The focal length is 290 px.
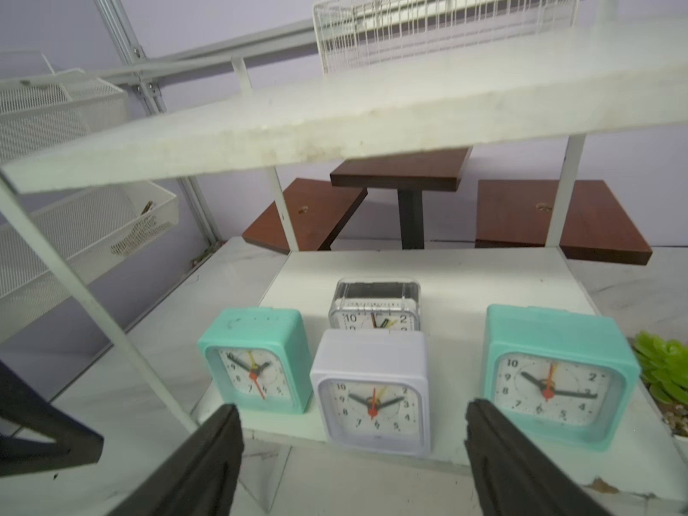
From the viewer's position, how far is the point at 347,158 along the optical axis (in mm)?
79

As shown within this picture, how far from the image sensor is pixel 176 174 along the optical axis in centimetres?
9.6

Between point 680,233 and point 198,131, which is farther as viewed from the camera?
point 680,233

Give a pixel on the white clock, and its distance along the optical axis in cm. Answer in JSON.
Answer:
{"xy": [372, 392], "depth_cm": 15.7}

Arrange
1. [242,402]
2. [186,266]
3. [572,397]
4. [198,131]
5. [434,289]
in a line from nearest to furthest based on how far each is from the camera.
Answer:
[198,131]
[572,397]
[242,402]
[434,289]
[186,266]

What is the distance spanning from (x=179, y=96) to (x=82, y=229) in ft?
1.041

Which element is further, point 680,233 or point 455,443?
point 680,233

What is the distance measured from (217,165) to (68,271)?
107 millimetres

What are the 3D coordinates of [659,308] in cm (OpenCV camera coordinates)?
(43.9, 6.5, 39.1)

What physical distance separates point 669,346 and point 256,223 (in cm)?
48.8

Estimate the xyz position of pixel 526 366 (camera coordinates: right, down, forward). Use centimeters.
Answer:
(9.2, 5.1, 14.4)

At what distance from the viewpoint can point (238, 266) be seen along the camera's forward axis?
68.2 centimetres

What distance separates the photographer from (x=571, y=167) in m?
0.239

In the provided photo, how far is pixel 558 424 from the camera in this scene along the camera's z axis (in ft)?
0.507

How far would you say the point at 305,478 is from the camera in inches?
12.48

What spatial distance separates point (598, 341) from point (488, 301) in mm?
111

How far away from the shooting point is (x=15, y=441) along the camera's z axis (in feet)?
0.548

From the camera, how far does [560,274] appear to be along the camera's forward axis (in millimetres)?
251
